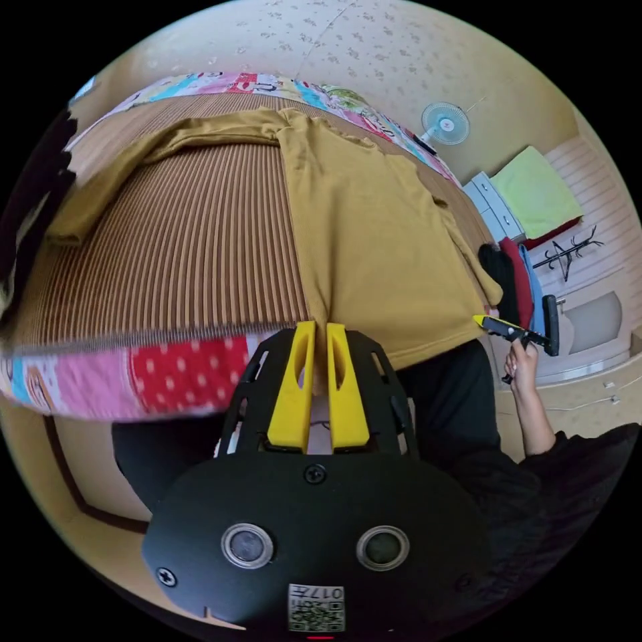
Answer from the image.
[request] From the camera, how far is the spot at 207,327? Reply in plain English.
[reply] The spot at 207,327 has a depth from the camera of 14 centimetres.
[request] Tell me which of the spot at 176,433 and the spot at 479,255 sits nearer to the lens. Reply in plain English.
[reply] The spot at 176,433 and the spot at 479,255 differ in depth, and the closer of them is the spot at 176,433.
[request] How far into the scene is the spot at 184,317, counting from the camera? Reply in plain English.
[reply] The z-distance from the camera to the spot at 184,317 is 13 centimetres.
